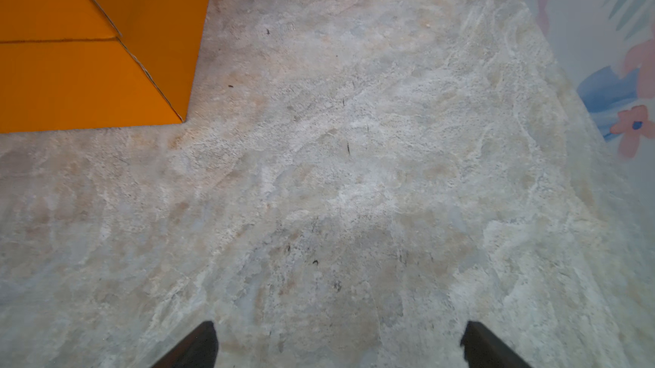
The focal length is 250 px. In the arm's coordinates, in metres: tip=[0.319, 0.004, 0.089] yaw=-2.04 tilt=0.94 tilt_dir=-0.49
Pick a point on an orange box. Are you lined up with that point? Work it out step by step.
Orange box: pixel (102, 27)
Spot straight below the gripper: (343, 334)
Error right in the picture ≈ -0.142 m
Error up in the picture ≈ 0.143 m
Picture right, in the arm's axes = (cos(yaw), sin(yaw)) = (cos(-2.04), sin(-2.04)) = (-0.452, -0.892)
Picture up, in the arm's axes = (-sin(yaw), cos(yaw)) = (0.892, -0.452)
Move = error right × picture right + error up × picture up = -0.142 × (-0.452, -0.892) + 0.143 × (0.892, -0.452) = (0.192, 0.062) m
Target = tip + move = (0.319, 0.004) + (0.192, 0.062) = (0.511, 0.066) m
Length of the move = √(0.192² + 0.062²) = 0.202 m
Lined up (within 0.02 m)? 0.202 ≥ 0.02, so no
